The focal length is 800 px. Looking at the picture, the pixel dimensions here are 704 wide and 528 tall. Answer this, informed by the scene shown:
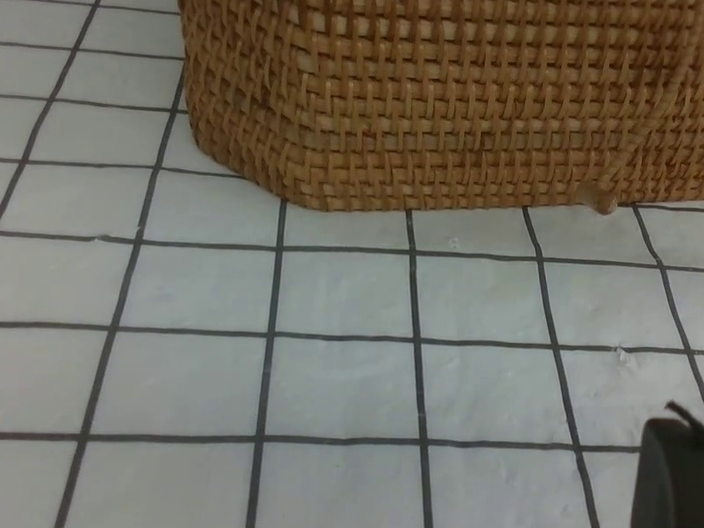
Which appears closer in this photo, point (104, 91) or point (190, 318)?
point (190, 318)

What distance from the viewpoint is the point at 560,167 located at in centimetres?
29.8

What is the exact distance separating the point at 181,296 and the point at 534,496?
128mm

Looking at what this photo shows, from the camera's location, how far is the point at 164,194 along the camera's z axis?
302mm

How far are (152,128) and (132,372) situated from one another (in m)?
0.12

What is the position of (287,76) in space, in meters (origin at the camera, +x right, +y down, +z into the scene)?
(-0.021, -0.061, 0.264)

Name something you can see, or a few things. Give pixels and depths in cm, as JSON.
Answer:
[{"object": "white cloth", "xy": [344, 387], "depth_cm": 24.6}]

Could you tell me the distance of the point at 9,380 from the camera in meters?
0.24

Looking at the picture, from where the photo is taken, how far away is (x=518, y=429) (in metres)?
0.24

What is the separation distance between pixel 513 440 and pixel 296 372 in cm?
6.9

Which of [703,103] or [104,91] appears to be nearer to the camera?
[703,103]

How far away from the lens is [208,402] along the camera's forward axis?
0.24 m

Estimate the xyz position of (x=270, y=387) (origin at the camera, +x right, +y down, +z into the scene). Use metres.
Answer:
(-0.024, 0.037, 0.244)

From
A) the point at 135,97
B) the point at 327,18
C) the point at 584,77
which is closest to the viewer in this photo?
the point at 327,18

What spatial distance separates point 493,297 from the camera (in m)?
0.28

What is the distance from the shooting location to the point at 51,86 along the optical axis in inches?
13.53

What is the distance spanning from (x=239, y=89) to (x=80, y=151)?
7.4 cm

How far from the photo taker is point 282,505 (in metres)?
0.22
